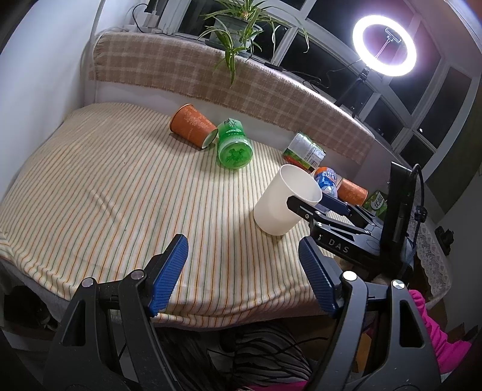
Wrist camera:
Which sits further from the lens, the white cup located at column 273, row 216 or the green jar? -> green jar
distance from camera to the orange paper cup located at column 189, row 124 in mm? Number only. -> 337
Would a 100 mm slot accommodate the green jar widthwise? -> Yes
